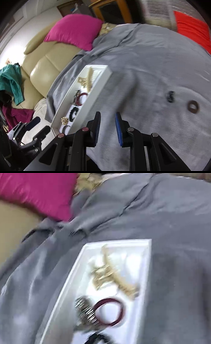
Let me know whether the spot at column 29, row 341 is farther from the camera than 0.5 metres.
no
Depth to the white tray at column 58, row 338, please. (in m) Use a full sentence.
The white tray at column 58, row 338 lies at roughly 0.263 metres from the camera.
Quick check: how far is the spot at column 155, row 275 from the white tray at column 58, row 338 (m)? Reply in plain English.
Straight-line distance, the spot at column 155, row 275 to the white tray at column 58, row 338: 0.204 metres.
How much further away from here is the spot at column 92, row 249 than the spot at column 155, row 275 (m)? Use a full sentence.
From the viewpoint, the spot at column 92, row 249 is farther than the spot at column 155, row 275 by approximately 0.051 metres.
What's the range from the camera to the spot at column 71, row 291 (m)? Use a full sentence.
The distance from the camera to the spot at column 71, row 291 comes out to 0.320 metres.
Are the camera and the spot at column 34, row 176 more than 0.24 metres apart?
yes
